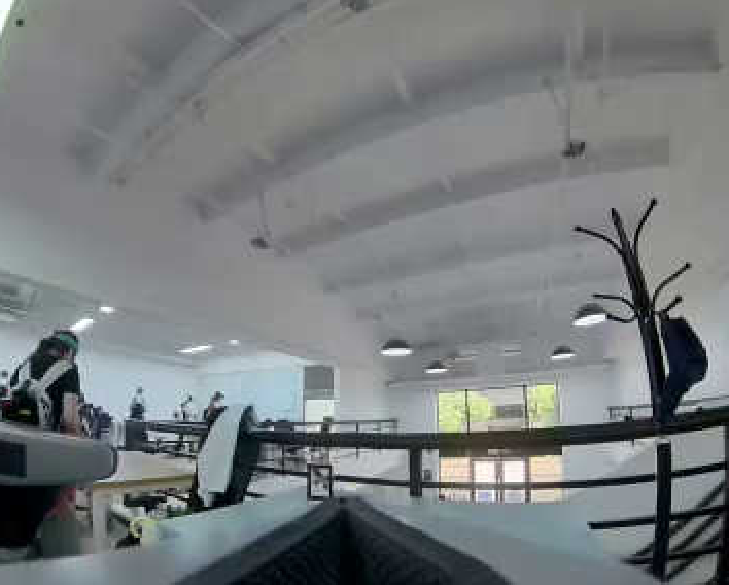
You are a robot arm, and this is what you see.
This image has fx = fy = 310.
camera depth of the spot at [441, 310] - 6.29 metres
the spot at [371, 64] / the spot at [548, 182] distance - 2.36 metres
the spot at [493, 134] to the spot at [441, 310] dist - 3.85 metres
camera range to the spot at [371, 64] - 2.30 metres
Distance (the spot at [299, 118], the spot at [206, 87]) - 0.92 metres
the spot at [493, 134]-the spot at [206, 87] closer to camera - the spot at [206, 87]
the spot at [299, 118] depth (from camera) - 2.76 metres
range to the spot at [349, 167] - 3.46 metres
